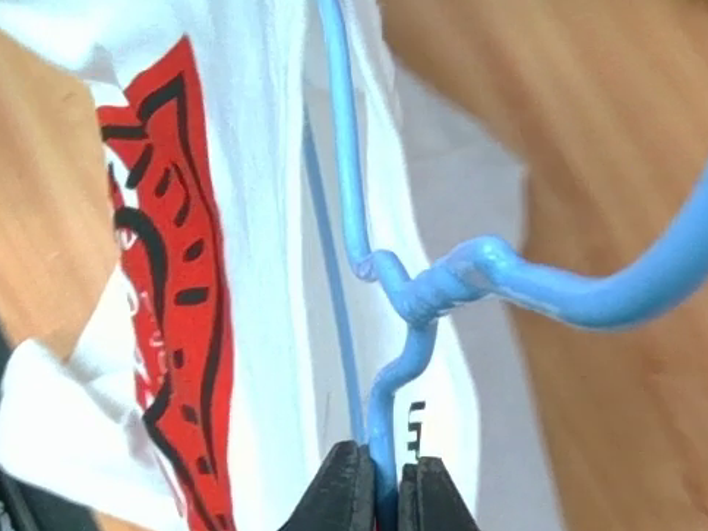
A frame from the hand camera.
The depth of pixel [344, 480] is 121 mm.
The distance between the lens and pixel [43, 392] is 415 mm.
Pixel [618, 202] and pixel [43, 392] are 269 mm apart.
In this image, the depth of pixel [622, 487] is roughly 405 mm.
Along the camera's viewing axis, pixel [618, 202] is 427 mm out.
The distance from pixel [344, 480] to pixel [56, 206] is 381 mm.
